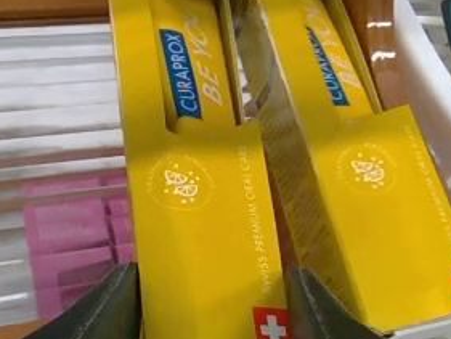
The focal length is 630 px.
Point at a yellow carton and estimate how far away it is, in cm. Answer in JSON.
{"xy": [215, 317], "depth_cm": 13.7}
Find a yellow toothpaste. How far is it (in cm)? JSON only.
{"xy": [195, 76], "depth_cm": 17.0}
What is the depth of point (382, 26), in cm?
20.5
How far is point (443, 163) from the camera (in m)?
0.240
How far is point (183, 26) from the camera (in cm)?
17.9
